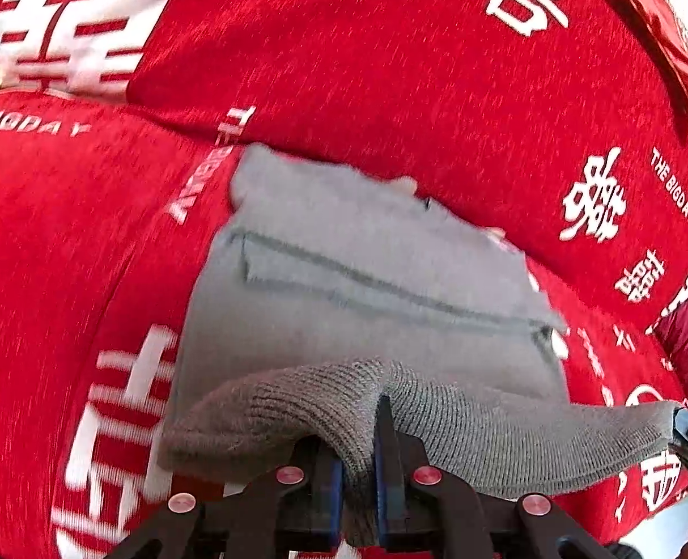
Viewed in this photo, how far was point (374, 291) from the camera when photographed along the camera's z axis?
0.989 feet

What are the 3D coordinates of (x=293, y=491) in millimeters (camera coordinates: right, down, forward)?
(-12, 49, 70)

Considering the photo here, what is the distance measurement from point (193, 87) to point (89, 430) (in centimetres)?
40.7

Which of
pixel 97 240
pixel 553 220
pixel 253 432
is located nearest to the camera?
pixel 253 432

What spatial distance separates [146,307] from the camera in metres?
0.230

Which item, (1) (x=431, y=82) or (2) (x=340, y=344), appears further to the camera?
(1) (x=431, y=82)

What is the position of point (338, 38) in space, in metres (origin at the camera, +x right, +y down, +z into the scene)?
(-0.010, -0.292, 0.350)

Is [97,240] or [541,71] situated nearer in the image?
[97,240]

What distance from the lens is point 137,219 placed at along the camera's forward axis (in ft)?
0.948

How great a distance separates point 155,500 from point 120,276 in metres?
0.171

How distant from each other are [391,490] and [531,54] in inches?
20.77

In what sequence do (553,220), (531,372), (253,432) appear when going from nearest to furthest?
(253,432) < (531,372) < (553,220)

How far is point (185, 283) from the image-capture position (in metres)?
0.255

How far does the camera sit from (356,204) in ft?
1.271

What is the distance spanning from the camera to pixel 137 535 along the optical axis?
0.049 metres

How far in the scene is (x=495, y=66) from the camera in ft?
1.217

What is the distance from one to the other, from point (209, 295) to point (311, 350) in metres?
0.086

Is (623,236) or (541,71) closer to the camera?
(541,71)

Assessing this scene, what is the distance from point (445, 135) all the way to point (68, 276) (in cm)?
44.3

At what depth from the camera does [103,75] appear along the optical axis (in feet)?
1.075

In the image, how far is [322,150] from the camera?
43.9cm

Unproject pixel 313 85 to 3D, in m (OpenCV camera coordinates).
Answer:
(-0.038, -0.238, 0.380)

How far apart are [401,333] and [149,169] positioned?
32.7 centimetres
